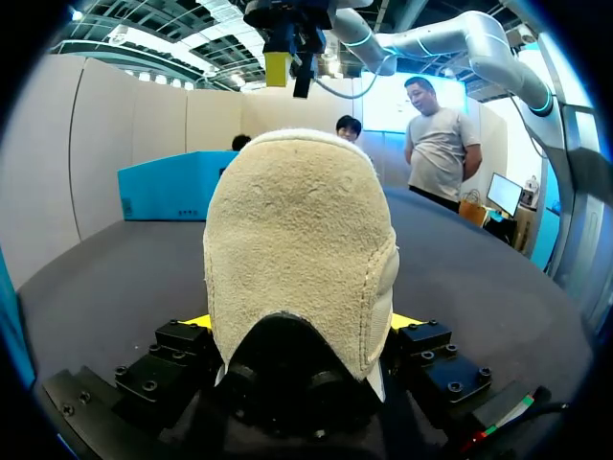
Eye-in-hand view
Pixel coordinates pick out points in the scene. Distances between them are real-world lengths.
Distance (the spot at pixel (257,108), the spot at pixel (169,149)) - 124.6 centimeters
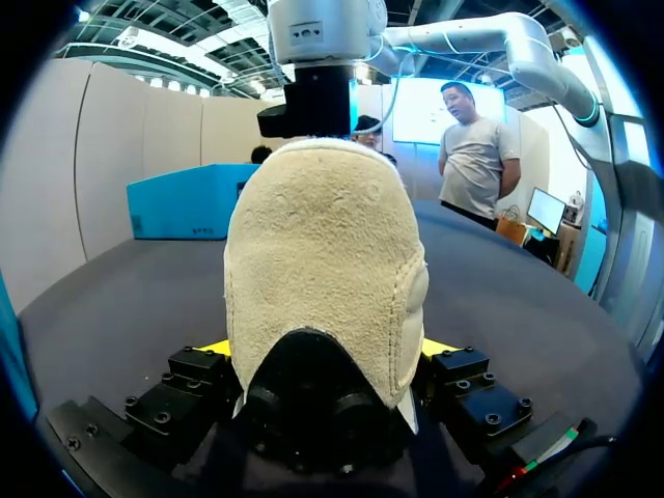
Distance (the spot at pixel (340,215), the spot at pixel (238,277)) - 3.8 centimeters
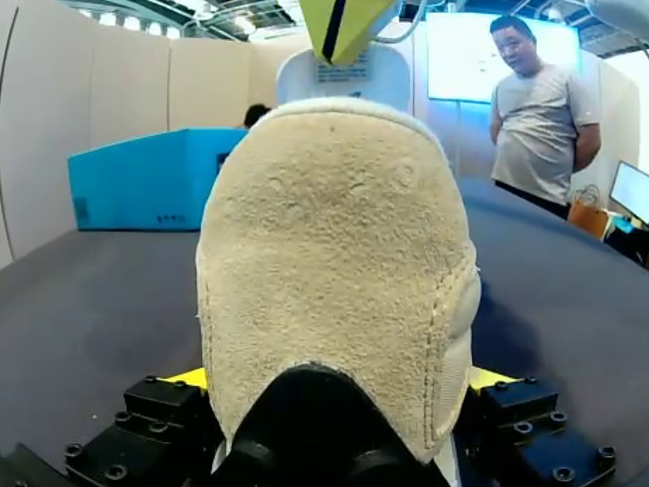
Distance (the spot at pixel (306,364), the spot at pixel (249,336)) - 1.6 centimeters
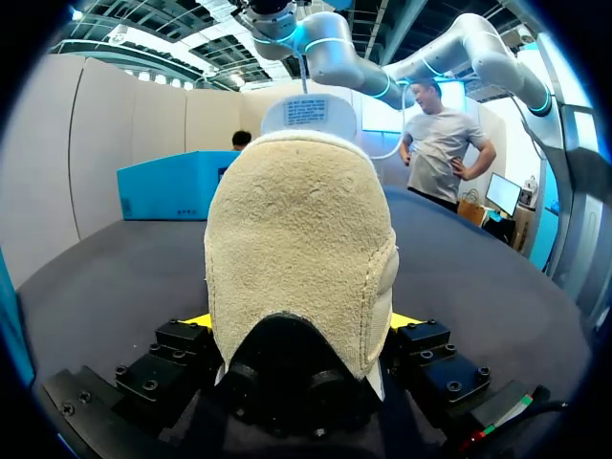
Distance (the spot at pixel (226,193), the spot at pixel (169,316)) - 13.9 centimeters
